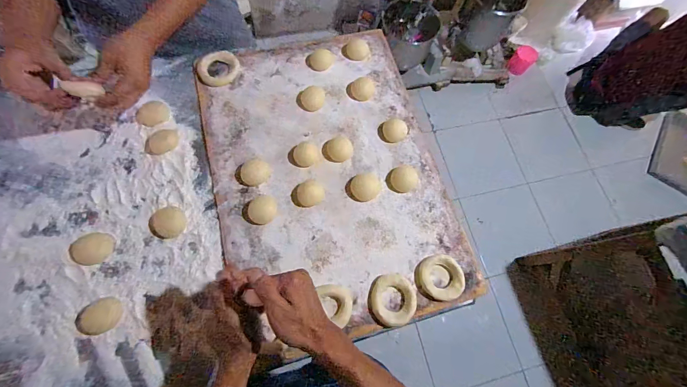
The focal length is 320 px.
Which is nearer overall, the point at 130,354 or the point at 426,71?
the point at 130,354

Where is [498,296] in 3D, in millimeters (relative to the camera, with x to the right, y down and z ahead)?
(737, 488, 1499)

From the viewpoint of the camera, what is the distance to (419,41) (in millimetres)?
1569

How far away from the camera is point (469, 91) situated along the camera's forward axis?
1.787 m

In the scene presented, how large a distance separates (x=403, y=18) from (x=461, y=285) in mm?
1398

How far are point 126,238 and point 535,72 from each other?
205.7cm

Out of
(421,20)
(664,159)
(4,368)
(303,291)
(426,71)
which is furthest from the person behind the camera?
(664,159)

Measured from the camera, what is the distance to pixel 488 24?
155.5 cm

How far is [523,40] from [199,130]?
2197mm

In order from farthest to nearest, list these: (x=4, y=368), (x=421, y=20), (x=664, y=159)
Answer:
(x=664, y=159), (x=421, y=20), (x=4, y=368)

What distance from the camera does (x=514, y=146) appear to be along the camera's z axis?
1.683 m

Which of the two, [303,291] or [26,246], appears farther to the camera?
[26,246]

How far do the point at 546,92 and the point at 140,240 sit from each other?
6.763ft

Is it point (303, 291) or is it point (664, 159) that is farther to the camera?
point (664, 159)

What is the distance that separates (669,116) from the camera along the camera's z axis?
177.5 cm

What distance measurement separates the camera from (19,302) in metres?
0.501

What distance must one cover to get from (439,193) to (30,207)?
726 mm

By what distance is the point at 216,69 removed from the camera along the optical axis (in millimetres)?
662

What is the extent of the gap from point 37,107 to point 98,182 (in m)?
0.191

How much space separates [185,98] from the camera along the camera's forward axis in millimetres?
639

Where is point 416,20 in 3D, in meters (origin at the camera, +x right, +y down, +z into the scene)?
(0.347, -0.823, 1.504)

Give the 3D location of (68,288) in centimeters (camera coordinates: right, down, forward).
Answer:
(-44.2, 15.3, 50.9)

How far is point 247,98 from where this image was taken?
2.141 feet
